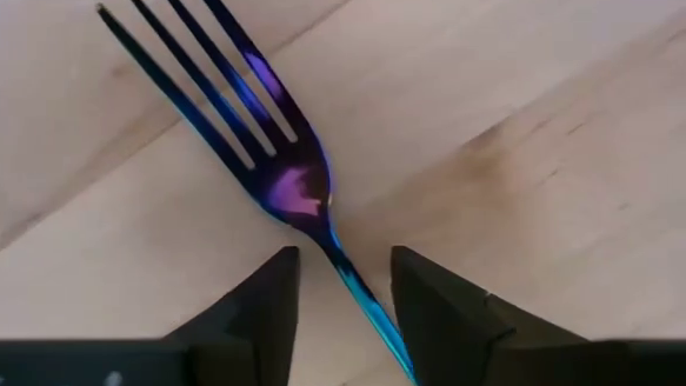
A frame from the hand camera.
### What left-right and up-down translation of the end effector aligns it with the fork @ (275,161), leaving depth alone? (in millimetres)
Left 20 mm and up 31 mm

